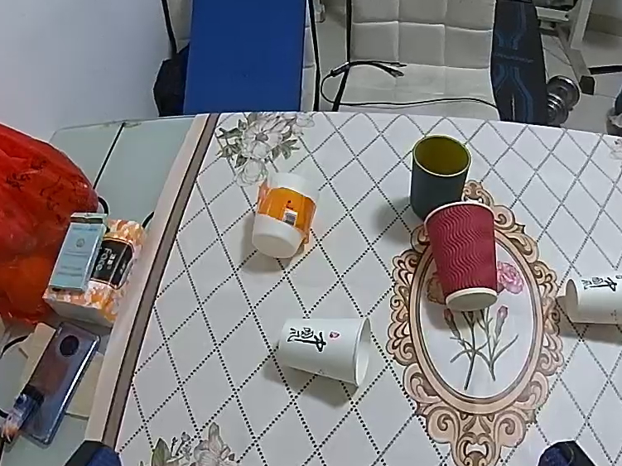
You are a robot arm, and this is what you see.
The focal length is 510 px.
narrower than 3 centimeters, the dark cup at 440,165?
No.
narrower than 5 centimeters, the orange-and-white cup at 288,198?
No.
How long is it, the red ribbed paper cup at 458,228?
12.9 centimeters.
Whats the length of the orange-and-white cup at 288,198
11.1 centimeters.
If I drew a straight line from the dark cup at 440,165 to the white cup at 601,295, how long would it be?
26.1 centimeters.
